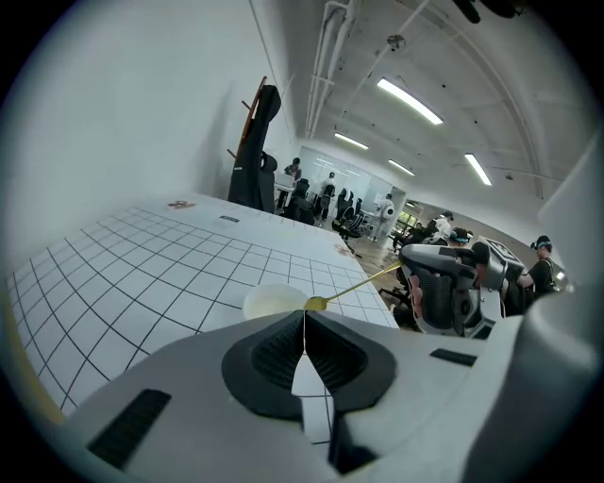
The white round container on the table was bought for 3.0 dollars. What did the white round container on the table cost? It cost 3.0 dollars.
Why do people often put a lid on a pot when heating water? A lid traps heat and steam, so the water boils faster.
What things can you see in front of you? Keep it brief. Gridded table, white round container, gold spoon-like utensil, another robot gripper, people, ceiling lights.
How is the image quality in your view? The view is lit by bright ceiling lights, with strong fisheye distortion and dark corners.
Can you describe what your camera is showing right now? My dark gripper fingers are over a white table with a black grid pattern, near a white round container and a gold spoon-like utensil, with people and equipment in the large room behind.
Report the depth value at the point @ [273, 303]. Approx. 21cm.
